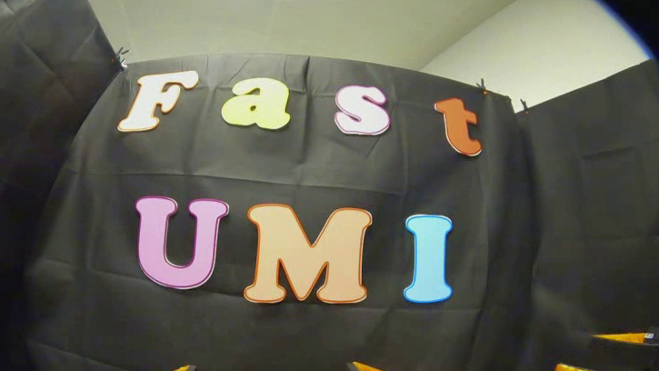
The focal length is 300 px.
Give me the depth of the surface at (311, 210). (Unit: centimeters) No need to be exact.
80 centimeters.
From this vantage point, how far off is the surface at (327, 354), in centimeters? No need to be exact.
67 centimeters.
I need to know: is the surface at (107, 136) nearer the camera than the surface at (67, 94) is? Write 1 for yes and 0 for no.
0
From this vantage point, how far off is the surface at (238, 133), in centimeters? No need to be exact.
89 centimeters.
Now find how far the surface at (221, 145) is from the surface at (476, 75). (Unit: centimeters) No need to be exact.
126 centimeters.
